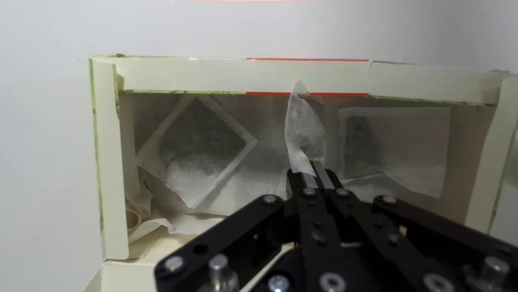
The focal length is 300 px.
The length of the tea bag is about 1.9 inches.
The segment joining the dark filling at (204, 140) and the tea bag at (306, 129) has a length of 3.3 inches.
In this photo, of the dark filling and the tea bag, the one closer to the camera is the tea bag.
